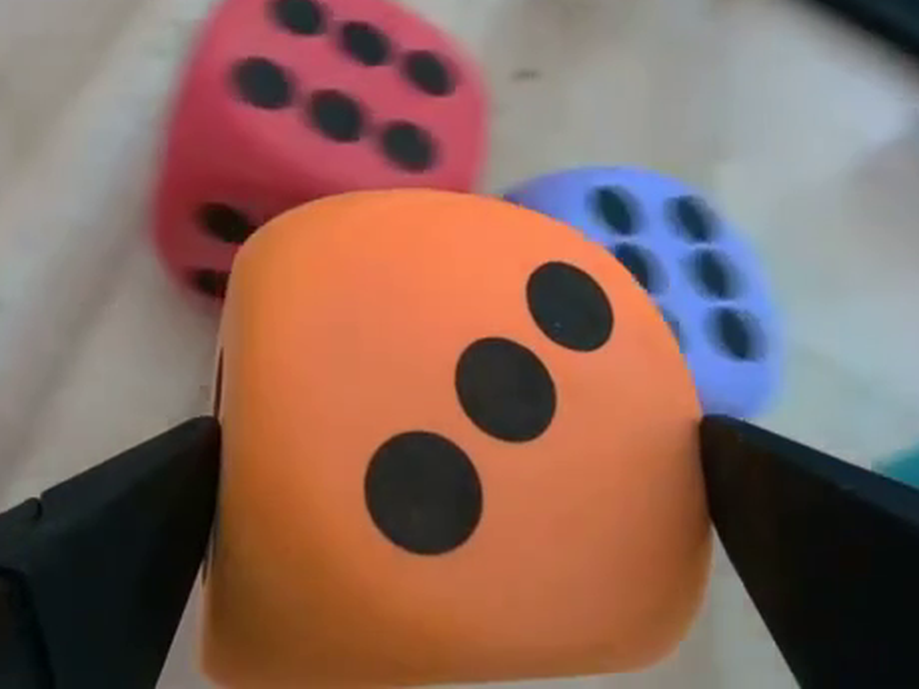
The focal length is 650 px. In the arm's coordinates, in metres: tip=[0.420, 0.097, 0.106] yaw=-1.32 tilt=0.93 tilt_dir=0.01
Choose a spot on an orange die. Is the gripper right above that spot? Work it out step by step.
Orange die: at (464, 540)
Where the gripper would land: (458, 445)
Gap right in the picture ≈ -0.006 m
Gap up in the picture ≈ -0.020 m
Picture right, in the arm's axes = (cos(yaw), sin(yaw)) = (cos(-1.32), sin(-1.32)) = (0.248, -0.969)
Picture up, in the arm's axes = (-sin(yaw), cos(yaw)) = (0.969, 0.248)
Move = gap right * picture right + gap up * picture up = -0.006 * (0.248, -0.969) + (-0.020) * (0.969, 0.248) = (-0.021, 0.001) m
Target = tip + move = (0.420, 0.097) + (-0.021, 0.001) = (0.399, 0.098) m
Length of the move = sqrt((-0.021)^2 + 0.001^2) = 0.021 m
Lined up (within 0.02 m)? 0.021 >= 0.02, so no
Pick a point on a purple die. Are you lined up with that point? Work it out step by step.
Purple die: at (634, 208)
Where the gripper would land: (458, 445)
Gap right in the picture ≈ 0.066 m
Gap up in the picture ≈ 0.086 m
Picture right, in the arm's axes = (cos(yaw), sin(yaw)) = (cos(-1.32), sin(-1.32)) = (0.248, -0.969)
Picture up, in the arm's axes = (-sin(yaw), cos(yaw)) = (0.969, 0.248)
Move = gap right * picture right + gap up * picture up = 0.066 * (0.248, -0.969) + 0.086 * (0.969, 0.248) = (0.100, -0.043) m
Target = tip + move = (0.420, 0.097) + (0.100, -0.043) = (0.520, 0.054) m
Length of the move = sqrt(0.100^2 + (-0.043)^2) = 0.109 m
Lined up (within 0.02 m)? 0.109 >= 0.02, so no
